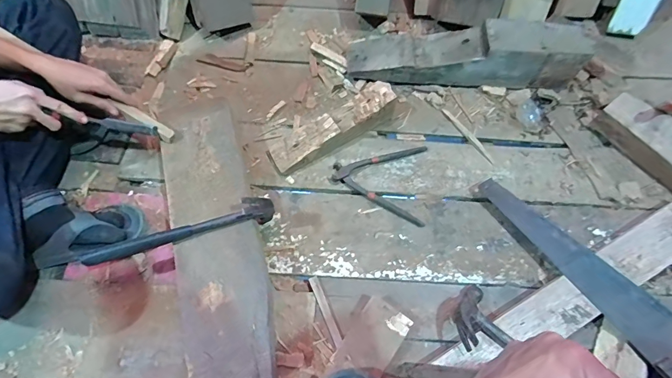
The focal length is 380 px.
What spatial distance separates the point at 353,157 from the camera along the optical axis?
85.0 cm

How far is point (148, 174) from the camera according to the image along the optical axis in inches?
32.65

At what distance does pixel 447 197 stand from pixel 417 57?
339mm

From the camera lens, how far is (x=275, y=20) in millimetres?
1031

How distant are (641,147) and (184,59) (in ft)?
3.509

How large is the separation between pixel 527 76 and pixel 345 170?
49.3 centimetres

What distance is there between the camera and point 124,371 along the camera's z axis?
67.0 centimetres

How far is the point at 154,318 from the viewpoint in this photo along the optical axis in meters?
0.703

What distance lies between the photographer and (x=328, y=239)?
30.28 inches

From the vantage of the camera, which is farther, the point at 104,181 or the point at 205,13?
the point at 205,13

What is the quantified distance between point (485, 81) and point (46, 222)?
0.959 metres

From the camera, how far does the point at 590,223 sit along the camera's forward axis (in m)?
0.774

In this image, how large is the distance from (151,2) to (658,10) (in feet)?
4.243

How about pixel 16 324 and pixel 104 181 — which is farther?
pixel 104 181

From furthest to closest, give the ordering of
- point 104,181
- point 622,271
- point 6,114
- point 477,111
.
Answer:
point 477,111 > point 104,181 > point 622,271 > point 6,114

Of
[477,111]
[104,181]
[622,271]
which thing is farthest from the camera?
[477,111]

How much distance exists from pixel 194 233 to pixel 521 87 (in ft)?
2.622

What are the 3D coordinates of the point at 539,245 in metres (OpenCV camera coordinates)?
(0.391, 0.108, 0.726)

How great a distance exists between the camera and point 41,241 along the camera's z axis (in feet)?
2.272

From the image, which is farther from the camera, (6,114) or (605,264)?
(605,264)

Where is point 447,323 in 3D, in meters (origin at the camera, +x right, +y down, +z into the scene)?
(0.210, 0.252, 0.705)

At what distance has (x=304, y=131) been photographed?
817 millimetres

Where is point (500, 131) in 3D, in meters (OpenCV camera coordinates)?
(0.382, -0.133, 0.882)
